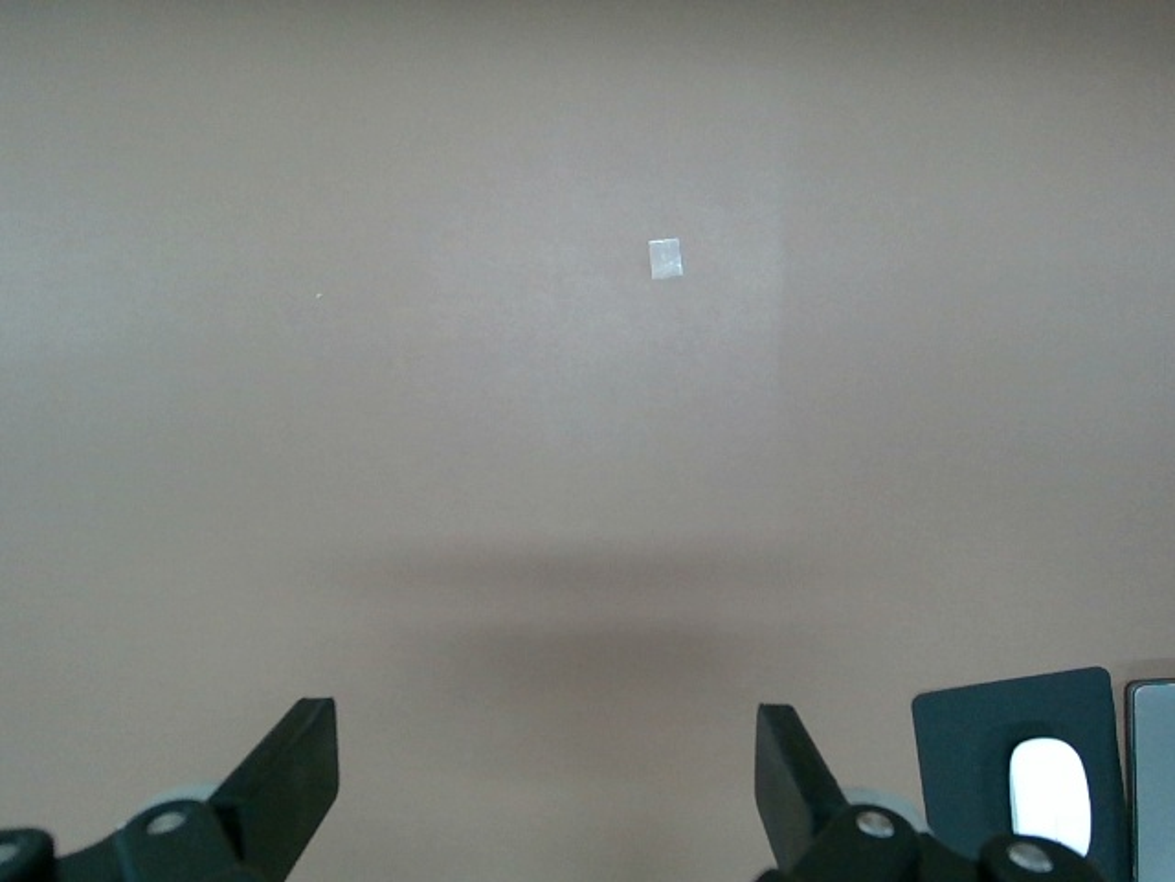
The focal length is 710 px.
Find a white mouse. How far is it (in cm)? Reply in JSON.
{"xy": [1052, 794], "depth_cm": 56.9}
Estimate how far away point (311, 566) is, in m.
0.586
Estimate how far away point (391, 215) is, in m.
0.559
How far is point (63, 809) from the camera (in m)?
0.610
